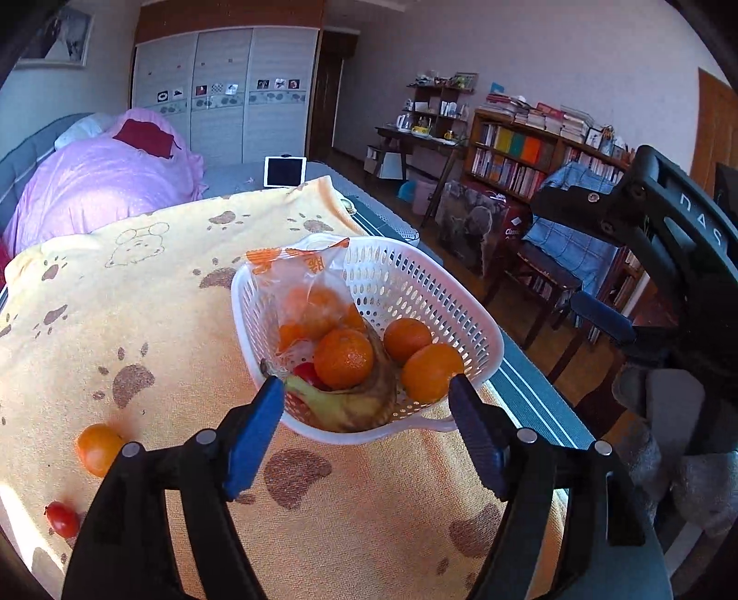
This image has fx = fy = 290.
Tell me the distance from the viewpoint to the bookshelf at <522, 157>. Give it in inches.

Around 64.9 in

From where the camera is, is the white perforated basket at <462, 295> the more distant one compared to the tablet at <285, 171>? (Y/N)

N

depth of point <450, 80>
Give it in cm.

Around 209.2 cm

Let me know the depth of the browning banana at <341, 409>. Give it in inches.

Around 5.9 in

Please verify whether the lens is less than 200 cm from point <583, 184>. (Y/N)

Y

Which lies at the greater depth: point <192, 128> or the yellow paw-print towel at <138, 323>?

Point <192, 128>

